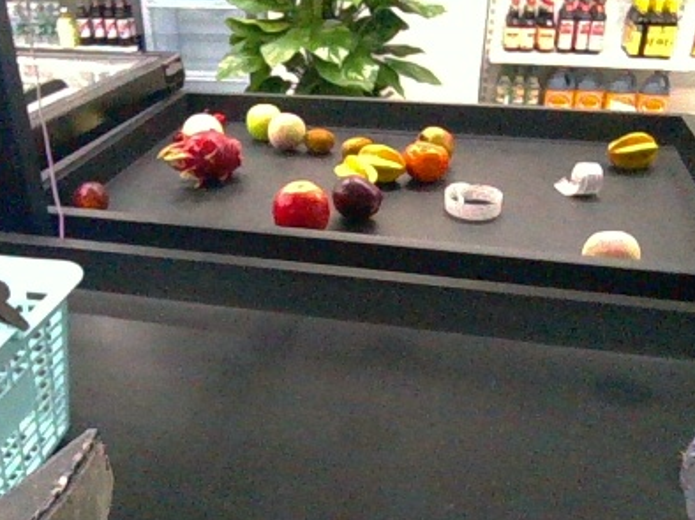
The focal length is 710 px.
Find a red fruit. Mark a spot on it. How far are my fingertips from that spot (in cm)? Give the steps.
Where the fingertips would meet: at (376, 446), depth ≈ 10.0 cm
Red fruit: at (298, 201), depth ≈ 113.4 cm
Forward = object depth − fingertip depth = 113.4 − 10.0 = 103.4 cm
Right of the fingertips ≈ -4.4 cm
Down from the fingertips ≈ -16.3 cm
Total distance = √(forward² + right² + down²) = √(103.4² + (-4.4)² + (-16.3)²) = 104.8 cm
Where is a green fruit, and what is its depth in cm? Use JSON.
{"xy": [260, 113], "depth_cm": 153.9}
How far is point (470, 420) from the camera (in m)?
0.757
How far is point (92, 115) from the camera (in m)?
1.387
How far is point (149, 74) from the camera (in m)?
1.559
